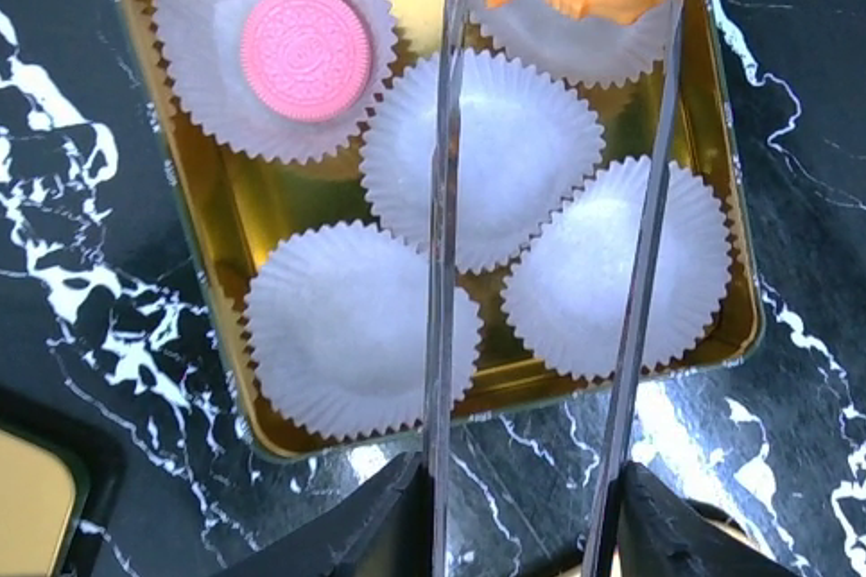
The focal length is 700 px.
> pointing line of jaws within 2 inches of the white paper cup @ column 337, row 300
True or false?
false
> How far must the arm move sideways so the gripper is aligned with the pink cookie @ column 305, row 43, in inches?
3.0 inches to the left
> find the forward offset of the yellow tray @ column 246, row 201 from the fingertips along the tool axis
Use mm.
~128 millimeters
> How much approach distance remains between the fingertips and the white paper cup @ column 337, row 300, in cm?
~9.7 centimeters
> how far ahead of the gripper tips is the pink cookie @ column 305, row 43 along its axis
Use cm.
~15.8 centimeters
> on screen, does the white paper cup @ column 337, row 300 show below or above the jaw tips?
above
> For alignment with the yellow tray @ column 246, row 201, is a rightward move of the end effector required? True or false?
false
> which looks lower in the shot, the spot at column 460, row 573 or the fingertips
the spot at column 460, row 573
